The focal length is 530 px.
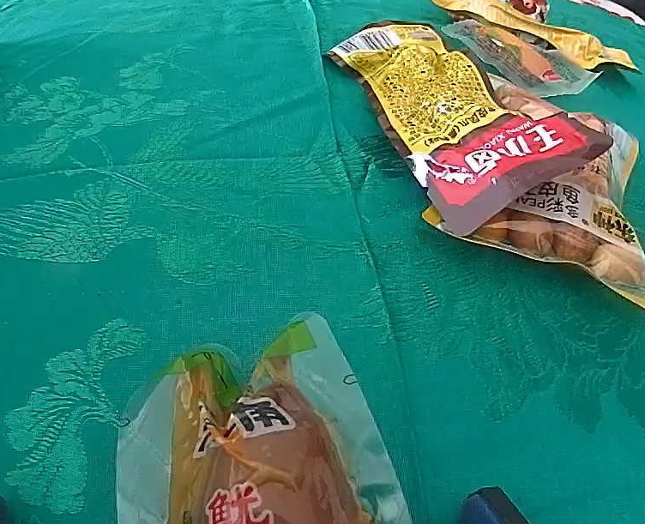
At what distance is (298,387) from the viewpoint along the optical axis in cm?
10.4

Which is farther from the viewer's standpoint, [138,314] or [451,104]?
[451,104]

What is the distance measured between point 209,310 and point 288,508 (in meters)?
0.074

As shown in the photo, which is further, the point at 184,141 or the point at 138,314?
the point at 184,141

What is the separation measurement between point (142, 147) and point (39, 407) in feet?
0.376

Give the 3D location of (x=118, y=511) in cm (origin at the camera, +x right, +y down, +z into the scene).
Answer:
(-4.3, 5.4, 9.9)

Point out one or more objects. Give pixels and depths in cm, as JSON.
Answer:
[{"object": "green cloth", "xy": [140, 197], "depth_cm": 17.2}]

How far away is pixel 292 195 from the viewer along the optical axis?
181 mm

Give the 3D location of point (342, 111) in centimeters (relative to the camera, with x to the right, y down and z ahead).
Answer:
(1.0, -6.7, 22.8)

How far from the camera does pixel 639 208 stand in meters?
0.215

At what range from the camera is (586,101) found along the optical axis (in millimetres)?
289

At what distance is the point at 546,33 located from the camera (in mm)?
333

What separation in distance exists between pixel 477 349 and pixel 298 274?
56mm

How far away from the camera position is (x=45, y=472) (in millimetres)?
102

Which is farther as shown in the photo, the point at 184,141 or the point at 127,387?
the point at 184,141

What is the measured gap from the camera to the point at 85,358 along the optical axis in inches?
4.95

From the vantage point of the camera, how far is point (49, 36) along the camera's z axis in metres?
0.277

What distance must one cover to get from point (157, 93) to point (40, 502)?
18.5 centimetres
